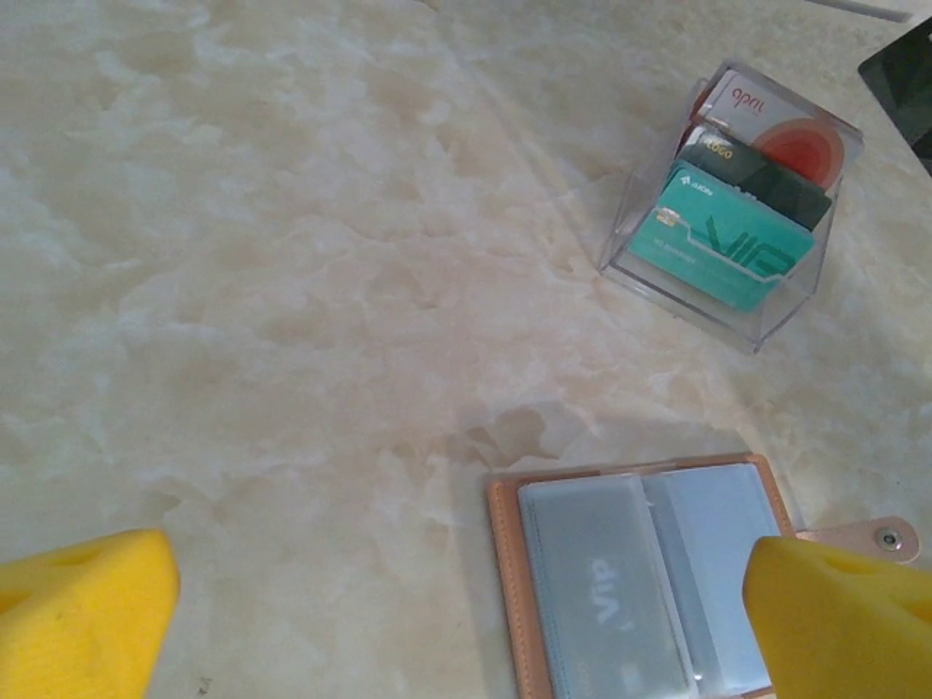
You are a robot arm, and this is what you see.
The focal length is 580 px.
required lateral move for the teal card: right
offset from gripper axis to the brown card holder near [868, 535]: right 20.5 cm; down 13.5 cm
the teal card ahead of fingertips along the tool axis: 24.6 cm
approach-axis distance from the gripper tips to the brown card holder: 14.8 cm
